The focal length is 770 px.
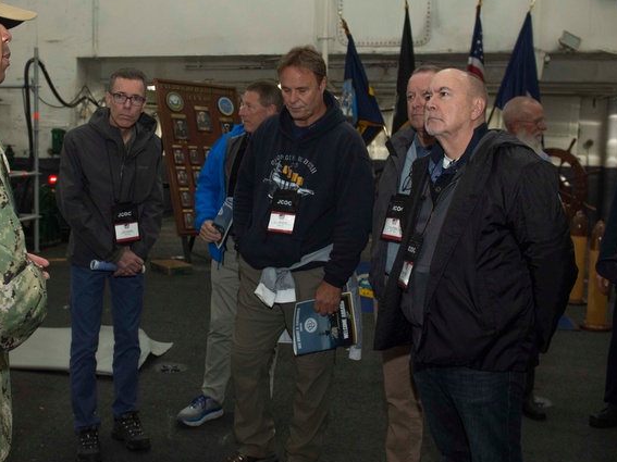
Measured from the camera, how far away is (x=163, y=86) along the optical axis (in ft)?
30.2

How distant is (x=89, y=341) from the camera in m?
3.72

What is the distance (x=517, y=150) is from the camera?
253cm

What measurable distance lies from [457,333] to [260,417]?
4.76 feet

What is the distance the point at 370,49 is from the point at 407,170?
25.7 ft

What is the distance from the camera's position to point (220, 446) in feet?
13.0

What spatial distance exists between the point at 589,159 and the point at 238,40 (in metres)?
5.67

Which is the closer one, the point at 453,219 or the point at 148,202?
the point at 453,219

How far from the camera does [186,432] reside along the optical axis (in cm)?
413

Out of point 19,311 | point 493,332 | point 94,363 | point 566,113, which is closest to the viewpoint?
point 19,311

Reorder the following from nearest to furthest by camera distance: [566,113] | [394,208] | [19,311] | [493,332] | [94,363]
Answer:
[19,311], [493,332], [394,208], [94,363], [566,113]

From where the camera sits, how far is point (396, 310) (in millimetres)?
2749

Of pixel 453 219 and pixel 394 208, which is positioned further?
pixel 394 208

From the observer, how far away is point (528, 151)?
8.35ft

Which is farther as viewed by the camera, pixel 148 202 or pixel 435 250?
pixel 148 202

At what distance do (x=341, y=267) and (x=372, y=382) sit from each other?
196 centimetres

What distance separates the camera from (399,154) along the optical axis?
3.34 metres

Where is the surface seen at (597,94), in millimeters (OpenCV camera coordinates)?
(4271, -2046, 11864)

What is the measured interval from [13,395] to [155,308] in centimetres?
262

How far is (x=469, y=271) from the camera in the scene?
2.48 m

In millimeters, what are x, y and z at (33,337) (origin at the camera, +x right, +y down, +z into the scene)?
(-2049, 798, 5564)

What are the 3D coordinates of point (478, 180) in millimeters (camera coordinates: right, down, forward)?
(532, -160, 2495)

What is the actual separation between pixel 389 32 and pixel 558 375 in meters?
6.41
